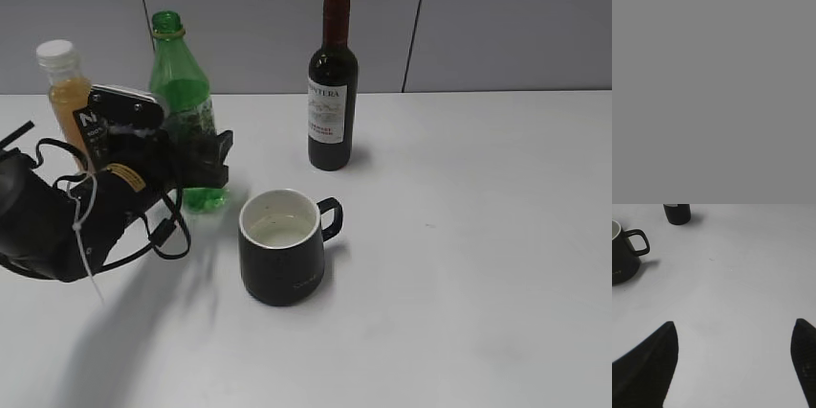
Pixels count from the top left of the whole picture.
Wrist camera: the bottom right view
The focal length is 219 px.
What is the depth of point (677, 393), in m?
0.292
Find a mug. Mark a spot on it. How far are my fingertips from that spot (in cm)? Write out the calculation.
Where the fingertips would meet: at (736, 338), depth ≈ 12.1 cm
Mug: at (612, 260), depth ≈ 36.6 cm
Ahead = object depth − fingertip depth = 36.6 − 12.1 = 24.5 cm
Right of the fingertips ≈ -20.7 cm
Down from the fingertips ≈ -7.8 cm
Distance = √(ahead² + right² + down²) = √(24.5² + (-20.7)² + (-7.8)²) = 33.0 cm
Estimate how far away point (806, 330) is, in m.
0.105
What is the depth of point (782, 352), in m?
0.330
